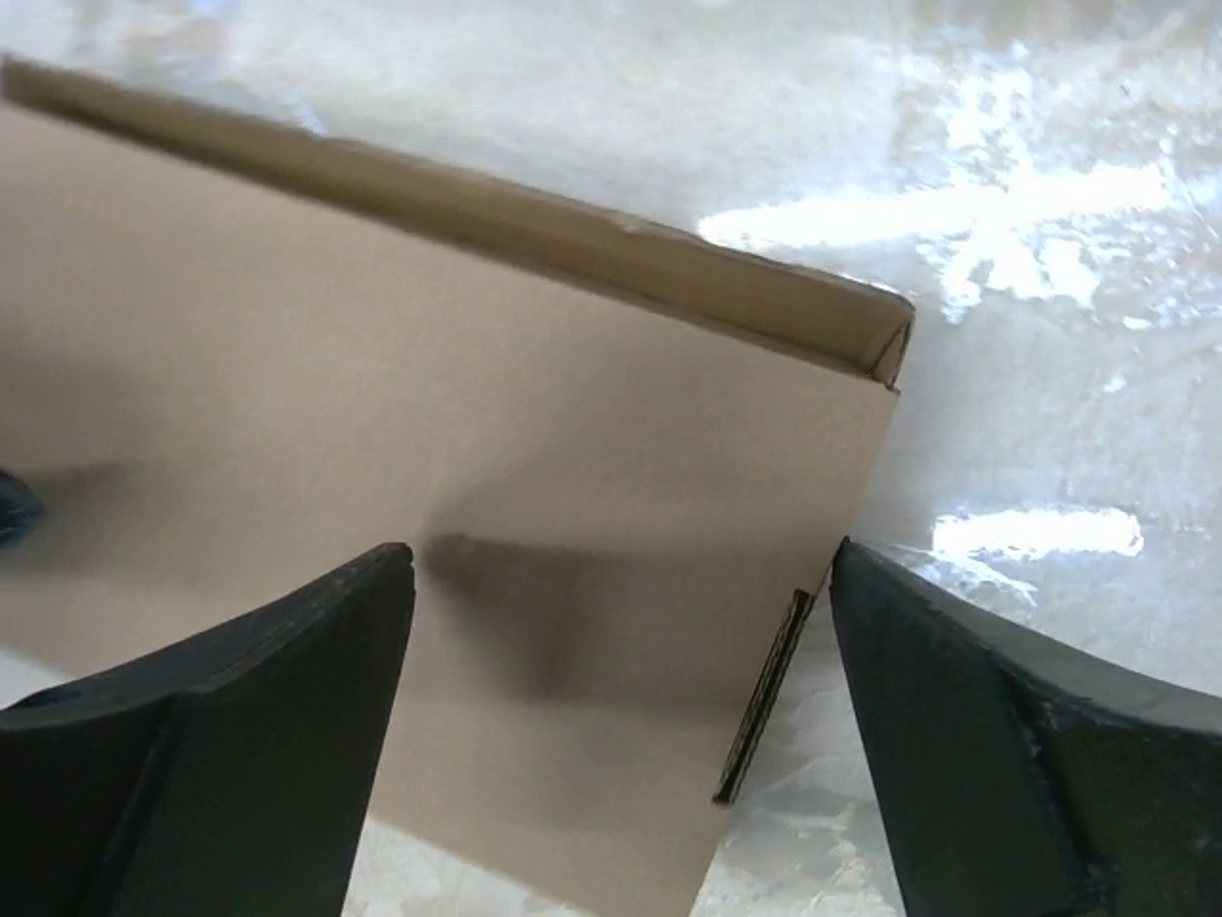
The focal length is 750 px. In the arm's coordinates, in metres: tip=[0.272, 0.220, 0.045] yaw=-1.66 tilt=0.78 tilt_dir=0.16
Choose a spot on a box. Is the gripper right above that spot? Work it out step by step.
Box: pixel (613, 419)
Spot straight below the gripper: (619, 560)
Gap right in the picture: about -0.001 m
Gap up in the picture: about 0.028 m
Picture right, in the arm's axes = (cos(yaw), sin(yaw)) = (cos(-1.66), sin(-1.66)) = (-0.089, -0.996)
Picture up, in the arm's axes = (-sin(yaw), cos(yaw)) = (0.996, -0.089)
Move = gap right * picture right + gap up * picture up = -0.001 * (-0.089, -0.996) + 0.028 * (0.996, -0.089) = (0.028, -0.001) m
Goal = tip + move = (0.272, 0.220) + (0.028, -0.001) = (0.300, 0.219) m
Length of the move = sqrt(0.028^2 + (-0.001)^2) = 0.028 m
Lined up (within 0.02 m)? 0.028 >= 0.02, so no
